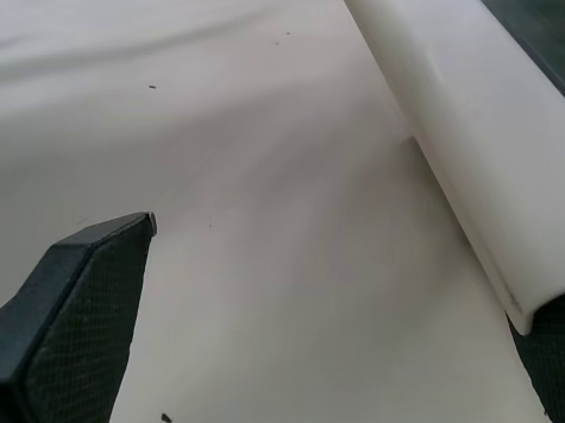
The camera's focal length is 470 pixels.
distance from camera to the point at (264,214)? About 0.21m.
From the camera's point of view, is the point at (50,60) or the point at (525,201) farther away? The point at (50,60).
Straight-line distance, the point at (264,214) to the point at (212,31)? About 0.15m.
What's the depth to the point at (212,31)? About 0.29m.
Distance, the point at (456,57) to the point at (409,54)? About 0.01m.
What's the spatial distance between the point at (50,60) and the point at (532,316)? About 0.28m.
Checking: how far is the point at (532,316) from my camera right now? About 0.08m.
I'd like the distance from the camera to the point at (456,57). About 0.09m.
